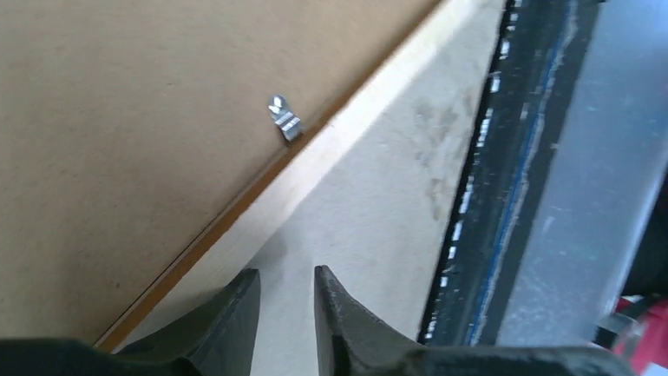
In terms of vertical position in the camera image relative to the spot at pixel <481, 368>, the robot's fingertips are further up.
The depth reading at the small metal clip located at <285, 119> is 140 mm.
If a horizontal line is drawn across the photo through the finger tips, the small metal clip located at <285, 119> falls above it.
